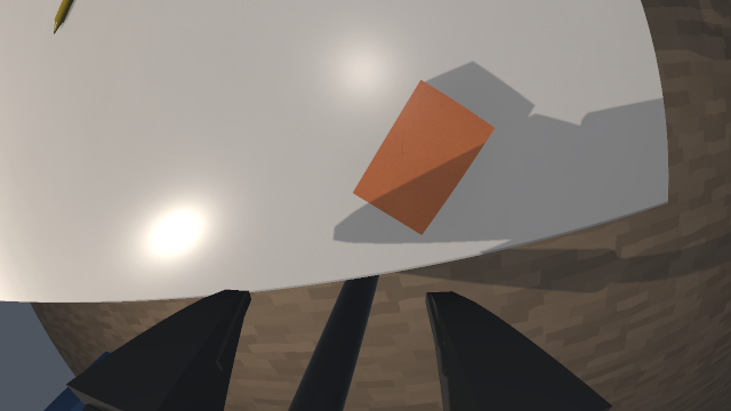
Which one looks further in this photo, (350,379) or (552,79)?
(350,379)

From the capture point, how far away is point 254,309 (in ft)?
3.92

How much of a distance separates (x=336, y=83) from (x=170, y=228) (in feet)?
0.34

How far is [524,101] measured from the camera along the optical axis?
0.298ft

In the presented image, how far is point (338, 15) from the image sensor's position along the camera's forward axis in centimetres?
9.2

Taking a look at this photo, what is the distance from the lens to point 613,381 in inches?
40.87

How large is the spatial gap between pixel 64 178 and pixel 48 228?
0.08 meters

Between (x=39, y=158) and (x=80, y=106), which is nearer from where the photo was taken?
(x=80, y=106)

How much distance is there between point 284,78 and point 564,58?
98 mm

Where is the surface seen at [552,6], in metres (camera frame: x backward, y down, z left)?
(-0.078, -0.068, -0.064)

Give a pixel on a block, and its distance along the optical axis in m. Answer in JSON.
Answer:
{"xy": [423, 158], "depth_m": 0.089}

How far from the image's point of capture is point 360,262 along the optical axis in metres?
0.12

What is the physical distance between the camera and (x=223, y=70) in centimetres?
10.4

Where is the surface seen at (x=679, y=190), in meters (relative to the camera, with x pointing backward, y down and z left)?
(-0.744, -0.057, -1.165)

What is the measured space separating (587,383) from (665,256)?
2.297 feet

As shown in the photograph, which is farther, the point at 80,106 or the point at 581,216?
the point at 80,106

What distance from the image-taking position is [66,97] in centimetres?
12.3

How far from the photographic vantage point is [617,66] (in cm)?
7.9
